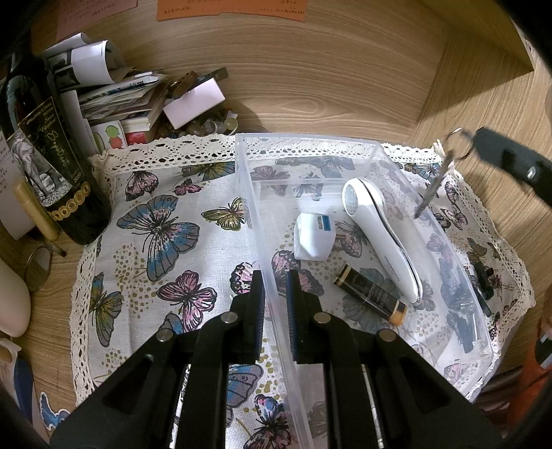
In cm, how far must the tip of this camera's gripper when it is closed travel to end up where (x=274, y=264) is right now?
5.7

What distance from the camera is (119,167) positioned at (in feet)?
0.63

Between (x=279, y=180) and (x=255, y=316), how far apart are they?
17.9cm

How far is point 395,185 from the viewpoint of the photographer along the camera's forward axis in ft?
0.65

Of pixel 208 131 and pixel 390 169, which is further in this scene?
pixel 208 131

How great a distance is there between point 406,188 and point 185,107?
0.26 meters

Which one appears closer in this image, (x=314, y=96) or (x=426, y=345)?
(x=426, y=345)

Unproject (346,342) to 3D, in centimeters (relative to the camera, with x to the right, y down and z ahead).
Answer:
(2.5, 4.2, 6.4)

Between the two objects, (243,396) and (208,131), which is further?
(208,131)

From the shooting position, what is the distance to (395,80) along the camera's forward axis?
11.59 inches

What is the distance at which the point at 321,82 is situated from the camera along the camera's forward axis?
289mm

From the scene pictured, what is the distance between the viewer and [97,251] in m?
0.16

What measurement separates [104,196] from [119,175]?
0.03 meters

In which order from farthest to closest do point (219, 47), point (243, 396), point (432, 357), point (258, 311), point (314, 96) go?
1. point (314, 96)
2. point (219, 47)
3. point (432, 357)
4. point (243, 396)
5. point (258, 311)

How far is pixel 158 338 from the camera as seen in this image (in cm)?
6.1

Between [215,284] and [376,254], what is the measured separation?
0.16 metres

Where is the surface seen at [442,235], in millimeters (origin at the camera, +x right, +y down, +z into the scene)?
(148, 11, 146)

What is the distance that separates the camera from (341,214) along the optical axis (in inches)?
9.26

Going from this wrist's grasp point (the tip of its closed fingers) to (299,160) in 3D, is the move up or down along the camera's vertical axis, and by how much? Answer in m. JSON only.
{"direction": "up", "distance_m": 0.100}

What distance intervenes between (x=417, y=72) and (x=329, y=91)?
215 mm

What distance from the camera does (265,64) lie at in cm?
24.9

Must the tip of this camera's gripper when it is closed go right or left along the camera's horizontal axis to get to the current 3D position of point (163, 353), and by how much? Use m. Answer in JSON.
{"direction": "left", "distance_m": 0.038}

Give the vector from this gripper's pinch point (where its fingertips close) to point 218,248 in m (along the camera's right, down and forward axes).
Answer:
(-0.051, -0.012, 0.055)

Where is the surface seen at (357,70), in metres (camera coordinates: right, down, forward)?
(0.141, -0.265, 0.276)

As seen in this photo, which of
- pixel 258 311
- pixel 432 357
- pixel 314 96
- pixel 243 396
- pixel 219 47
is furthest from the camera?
pixel 314 96

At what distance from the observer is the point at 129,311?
13.6cm
